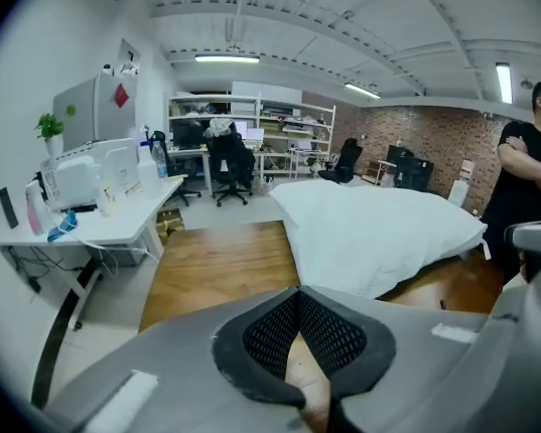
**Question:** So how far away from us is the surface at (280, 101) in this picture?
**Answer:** 2.86 meters

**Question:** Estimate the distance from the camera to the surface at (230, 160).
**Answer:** 1.96 meters

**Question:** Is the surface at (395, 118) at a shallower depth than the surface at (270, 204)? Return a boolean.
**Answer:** False

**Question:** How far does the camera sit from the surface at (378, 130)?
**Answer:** 3.43 meters

